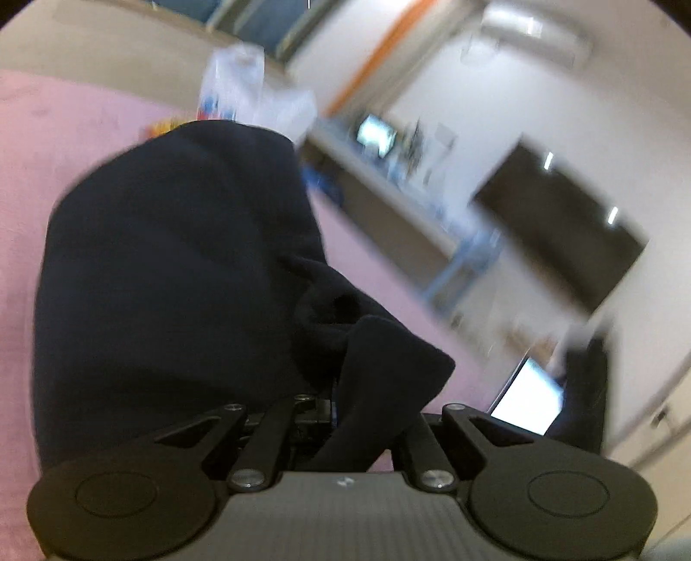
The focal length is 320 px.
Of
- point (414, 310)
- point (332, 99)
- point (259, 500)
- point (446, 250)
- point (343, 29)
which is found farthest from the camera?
point (332, 99)

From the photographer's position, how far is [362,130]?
2017mm

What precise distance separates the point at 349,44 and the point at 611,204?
6.346 feet

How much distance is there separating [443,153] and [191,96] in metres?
1.608

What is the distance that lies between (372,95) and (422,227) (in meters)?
1.316

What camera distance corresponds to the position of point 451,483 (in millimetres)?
56

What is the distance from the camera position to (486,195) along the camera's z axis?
1.643 meters

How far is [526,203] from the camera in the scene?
1503 mm

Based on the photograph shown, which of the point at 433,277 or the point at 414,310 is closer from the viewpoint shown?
the point at 414,310

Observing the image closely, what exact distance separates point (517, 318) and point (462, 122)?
4.259ft

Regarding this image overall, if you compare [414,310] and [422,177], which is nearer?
[414,310]

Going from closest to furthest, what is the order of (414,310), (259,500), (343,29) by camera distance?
(259,500) < (414,310) < (343,29)

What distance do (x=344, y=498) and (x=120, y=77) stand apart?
2009 mm

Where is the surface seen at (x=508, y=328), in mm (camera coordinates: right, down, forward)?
(898, 160, 1604)

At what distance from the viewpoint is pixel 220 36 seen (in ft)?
4.307

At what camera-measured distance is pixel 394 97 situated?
2.104 m

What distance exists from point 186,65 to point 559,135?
218.8 centimetres

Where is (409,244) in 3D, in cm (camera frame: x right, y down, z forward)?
(42.2, -34.7, 203.0)

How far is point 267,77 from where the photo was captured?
168.9 centimetres

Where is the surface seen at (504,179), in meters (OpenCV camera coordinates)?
(0.907, -0.670, 1.579)

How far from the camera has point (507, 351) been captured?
1.594 metres

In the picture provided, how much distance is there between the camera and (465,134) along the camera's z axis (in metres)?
1.802

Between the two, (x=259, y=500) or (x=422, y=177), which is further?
(x=422, y=177)
